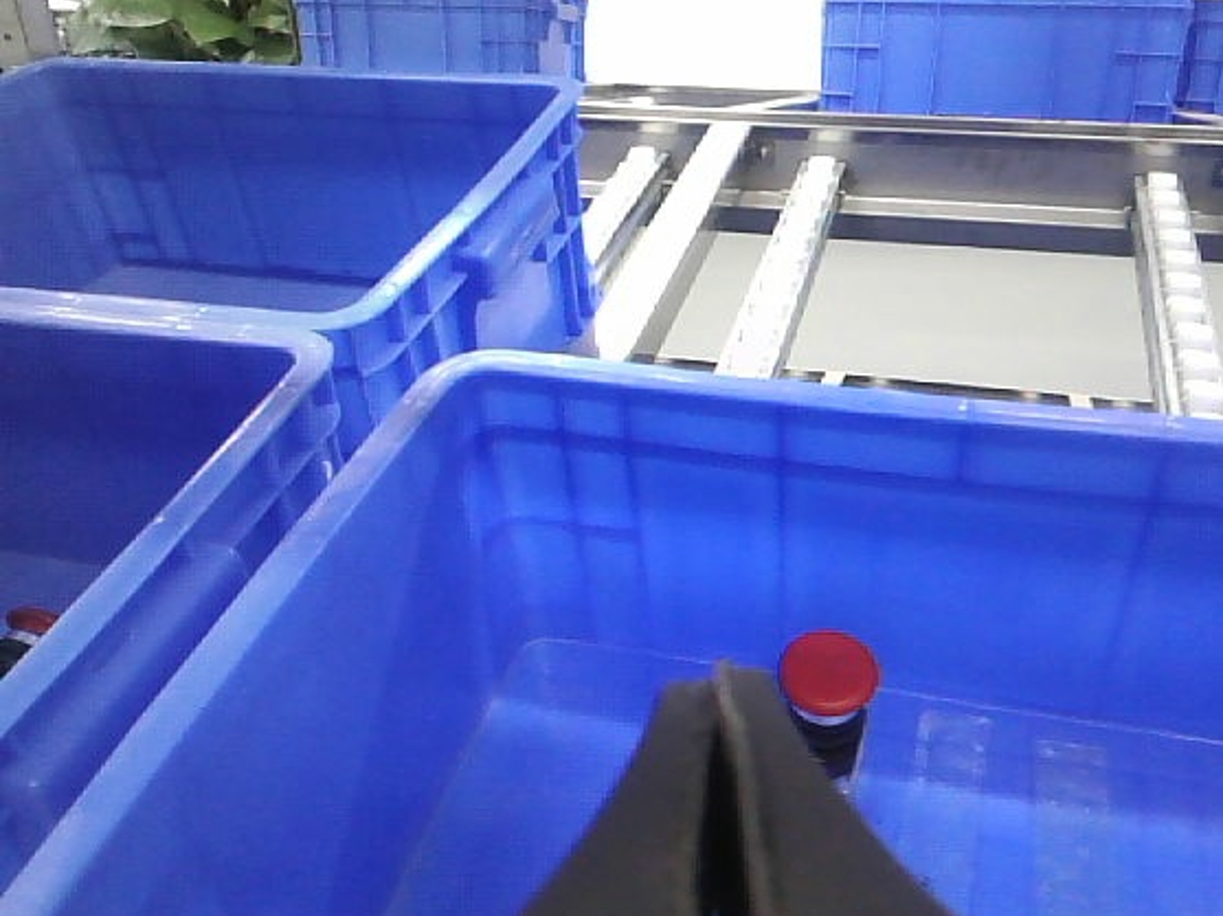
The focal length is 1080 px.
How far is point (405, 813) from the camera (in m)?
0.433
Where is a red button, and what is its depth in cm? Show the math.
Position in the image: (826, 664)
Edge pixels: (829, 631), (829, 715)
Span in the image = 715 - 631 = 84 px
Actual span ≈ 3.5 cm
Distance from the camera = focal length * actual span / span in the image = 1080 * 3.5 / 84 = 45.0 cm
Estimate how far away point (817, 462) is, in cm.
42.7
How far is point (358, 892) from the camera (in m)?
0.402
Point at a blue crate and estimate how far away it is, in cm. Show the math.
Position in the image: (925, 42)
Edge pixels: (823, 39), (1183, 51)
Span in the image = sqrt((1183 - 823)^2 + (51 - 39)^2) = 360 px
Actual span ≈ 42.9 cm
Distance from the camera = focal length * actual span / span in the image = 1080 * 42.9 / 360 = 128.7 cm
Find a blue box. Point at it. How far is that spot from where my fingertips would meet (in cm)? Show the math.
Where the fingertips would meet: at (723, 759), depth ≈ 11.7 cm
Blue box: at (354, 25), depth ≈ 184.5 cm
Forward = object depth - fingertip depth = 184.5 - 11.7 = 172.8 cm
Right of the fingertips ≈ -58.1 cm
Down from the fingertips ≈ -77.2 cm
Total distance = sqrt(forward^2 + right^2 + down^2) = sqrt(172.8^2 + (-58.1)^2 + (-77.2)^2) = 198.0 cm
